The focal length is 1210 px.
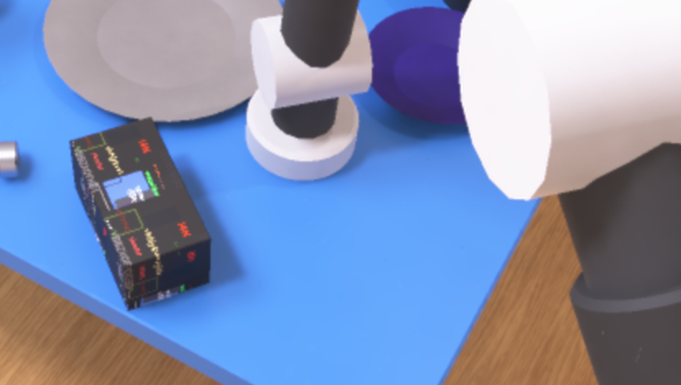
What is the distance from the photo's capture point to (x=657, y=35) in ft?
1.27

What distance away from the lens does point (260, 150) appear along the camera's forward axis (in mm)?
1001

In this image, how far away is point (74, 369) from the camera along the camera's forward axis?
156.6 cm

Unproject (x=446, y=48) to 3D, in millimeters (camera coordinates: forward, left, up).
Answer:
(1115, -98, 133)

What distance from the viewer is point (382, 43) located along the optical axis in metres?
1.10

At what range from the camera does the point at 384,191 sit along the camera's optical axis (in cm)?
101.7

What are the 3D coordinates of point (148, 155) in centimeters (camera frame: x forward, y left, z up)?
(93.4, 14.9, 2.9)

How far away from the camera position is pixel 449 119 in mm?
1048

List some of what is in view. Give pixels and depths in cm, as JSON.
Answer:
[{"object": "plate", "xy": [420, 63], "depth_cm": 110.1}]

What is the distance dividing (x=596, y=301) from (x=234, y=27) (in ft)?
2.41

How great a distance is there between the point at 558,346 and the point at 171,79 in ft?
2.66

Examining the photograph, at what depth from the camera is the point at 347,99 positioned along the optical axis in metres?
1.03

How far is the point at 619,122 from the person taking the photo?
0.39m

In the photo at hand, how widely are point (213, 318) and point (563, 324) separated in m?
0.86
